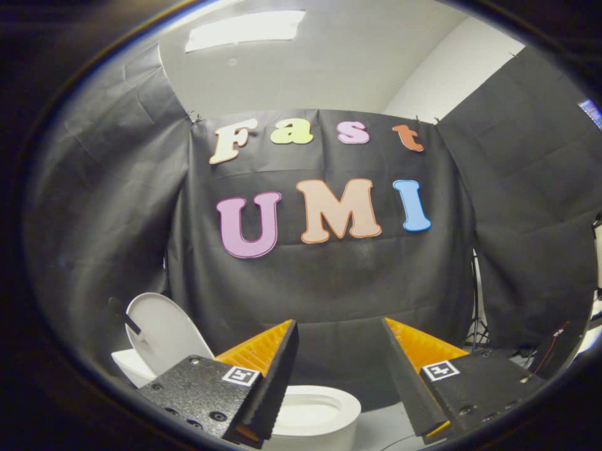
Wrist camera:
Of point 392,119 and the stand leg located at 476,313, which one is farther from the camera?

I'd go with point 392,119.

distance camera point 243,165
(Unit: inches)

It's about 36.5 in away.

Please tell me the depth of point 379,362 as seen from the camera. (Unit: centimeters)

About 56.0 cm.

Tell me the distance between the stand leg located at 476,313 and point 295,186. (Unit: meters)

About 1.126 m apart.

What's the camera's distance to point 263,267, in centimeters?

74.6 cm, roughly.

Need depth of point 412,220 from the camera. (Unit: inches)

Around 30.1 in.

